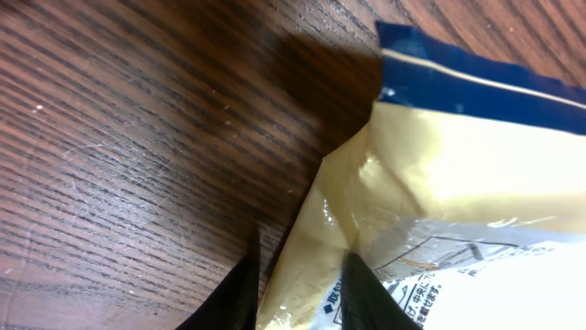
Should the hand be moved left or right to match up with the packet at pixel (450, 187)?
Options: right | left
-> right
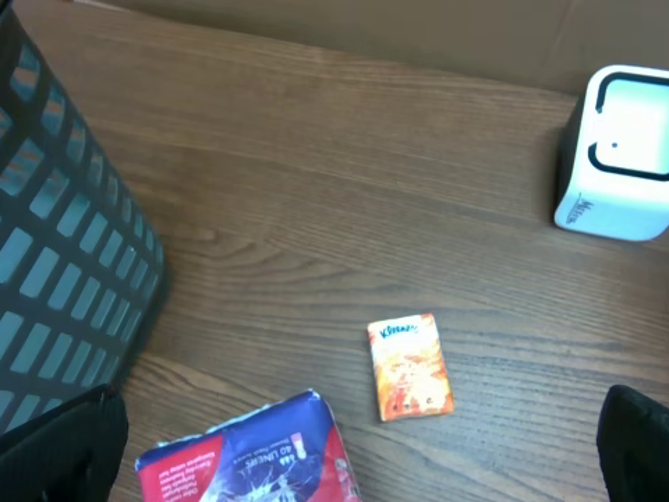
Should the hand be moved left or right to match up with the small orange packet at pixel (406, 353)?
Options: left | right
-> right
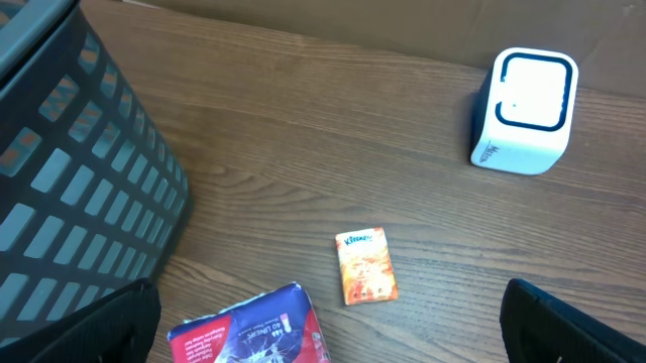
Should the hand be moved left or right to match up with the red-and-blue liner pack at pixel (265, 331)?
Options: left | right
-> left
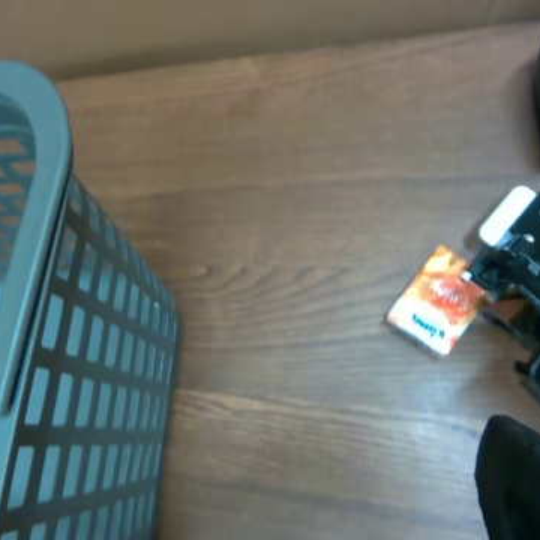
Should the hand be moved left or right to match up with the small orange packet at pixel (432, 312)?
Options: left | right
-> right
